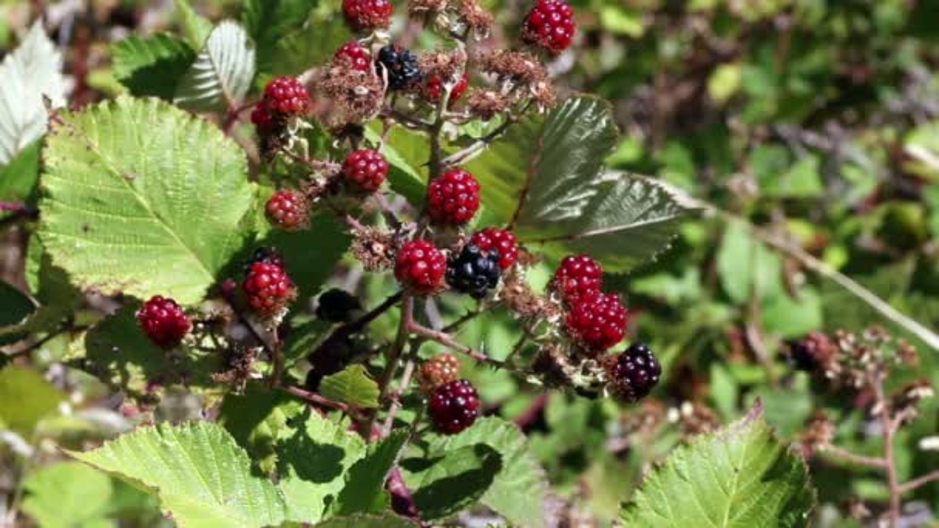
Tell me the distance between the camera and the green leaf at (575, 189). I need it in mm. No need to be exact. Say it as you would aloud.
Four hundred ninety-three millimetres.
Report the depth value at the unripe red blackberry at (596, 321). I need it in mm. No need to be exact. Say it as you would aloud.
Four hundred forty-eight millimetres.
please estimate depth for the ripe black blackberry at (632, 372)
I need it in mm. No need to be exact. Say it as you would aloud.
Four hundred fifty-six millimetres.
Which is more close to camera, the spot at (612, 207) or the spot at (861, 369)?
The spot at (612, 207).
What depth does the camera see the spot at (261, 277) at (mm)? No need to be exact. Say it as you would aloud.
Four hundred forty-six millimetres.
